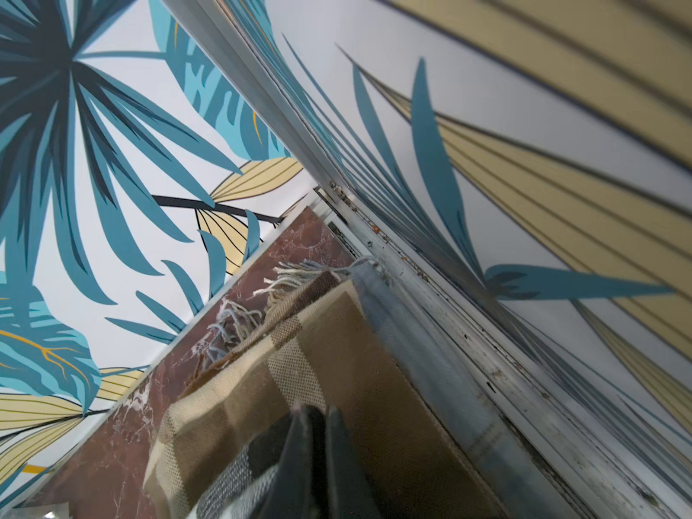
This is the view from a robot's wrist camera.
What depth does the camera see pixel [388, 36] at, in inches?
Around 3.2 in

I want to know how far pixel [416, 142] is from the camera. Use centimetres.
Around 12.0 cm

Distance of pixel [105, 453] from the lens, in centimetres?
Around 41.3 cm

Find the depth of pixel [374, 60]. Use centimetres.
Around 9.7 cm

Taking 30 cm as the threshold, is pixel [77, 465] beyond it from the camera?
Yes

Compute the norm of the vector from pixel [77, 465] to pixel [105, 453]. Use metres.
Around 0.074 m

